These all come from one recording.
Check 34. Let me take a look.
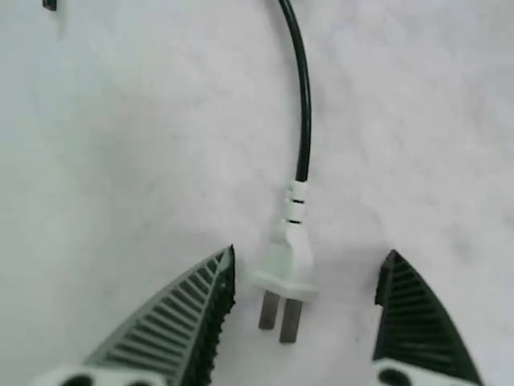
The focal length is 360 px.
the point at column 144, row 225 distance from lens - 15.6 cm
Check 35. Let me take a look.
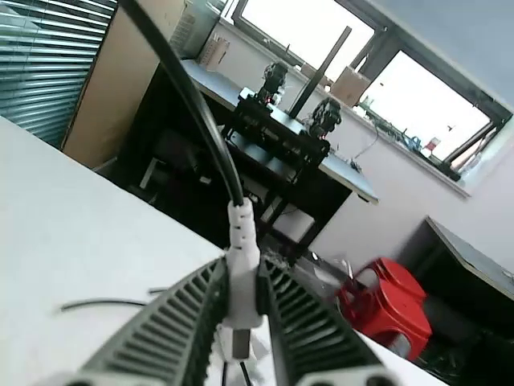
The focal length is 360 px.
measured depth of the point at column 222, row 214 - 163.0 cm
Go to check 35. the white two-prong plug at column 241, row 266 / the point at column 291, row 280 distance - 1.9 cm
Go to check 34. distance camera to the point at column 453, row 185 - 11.7 cm
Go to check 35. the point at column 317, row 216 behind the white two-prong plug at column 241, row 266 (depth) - 182.5 cm
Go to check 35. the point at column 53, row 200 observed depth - 42.9 cm
